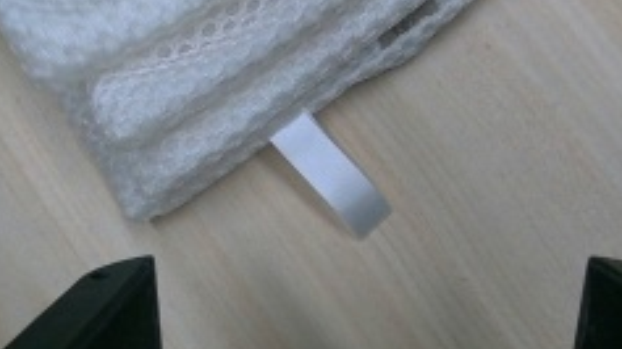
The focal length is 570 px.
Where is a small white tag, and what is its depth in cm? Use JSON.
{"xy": [329, 177], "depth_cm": 13.2}
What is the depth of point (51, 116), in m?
0.139
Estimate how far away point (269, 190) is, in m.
0.134
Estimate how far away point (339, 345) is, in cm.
13.1
